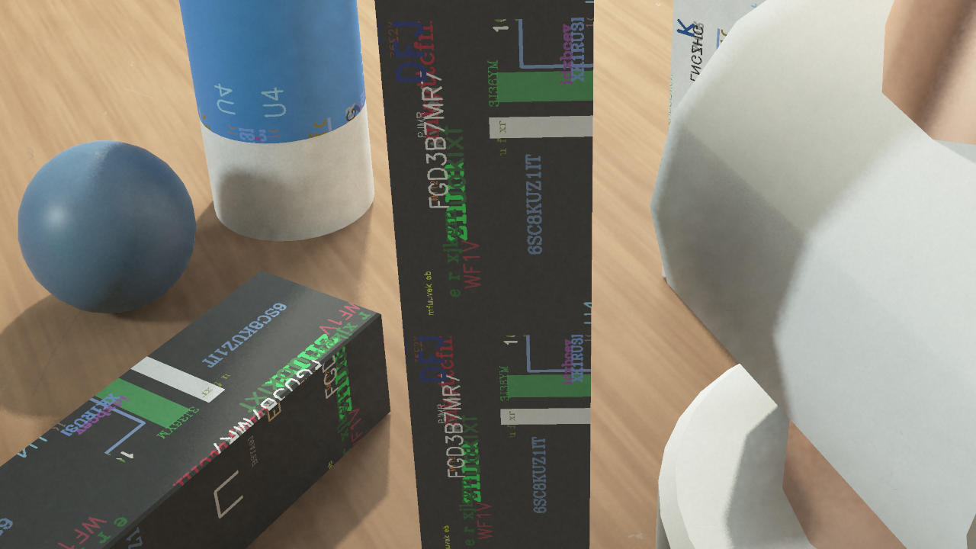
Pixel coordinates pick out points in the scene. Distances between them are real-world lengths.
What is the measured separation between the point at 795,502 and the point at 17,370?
0.25m

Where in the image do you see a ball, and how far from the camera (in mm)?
(107, 226), 436 mm

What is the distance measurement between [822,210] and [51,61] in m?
0.45

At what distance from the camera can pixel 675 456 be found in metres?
0.35

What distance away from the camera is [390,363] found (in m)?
0.44

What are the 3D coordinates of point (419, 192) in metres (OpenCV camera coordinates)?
(-0.013, -0.015, 0.265)

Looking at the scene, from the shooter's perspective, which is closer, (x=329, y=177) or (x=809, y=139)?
(x=809, y=139)

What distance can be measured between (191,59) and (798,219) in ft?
0.88

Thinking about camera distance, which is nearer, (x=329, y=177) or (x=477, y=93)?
(x=477, y=93)

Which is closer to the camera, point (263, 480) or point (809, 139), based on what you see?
point (809, 139)

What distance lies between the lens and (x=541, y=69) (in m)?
0.25

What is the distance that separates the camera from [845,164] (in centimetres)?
27.6

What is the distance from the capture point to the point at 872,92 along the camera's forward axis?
28.0cm

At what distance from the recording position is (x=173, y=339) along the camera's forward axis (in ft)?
1.30

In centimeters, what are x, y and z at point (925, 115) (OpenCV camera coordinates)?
(8.3, -3.0, 26.6)

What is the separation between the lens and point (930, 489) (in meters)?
0.25

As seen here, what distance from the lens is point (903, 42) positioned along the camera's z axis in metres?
0.27

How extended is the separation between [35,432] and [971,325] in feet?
0.94
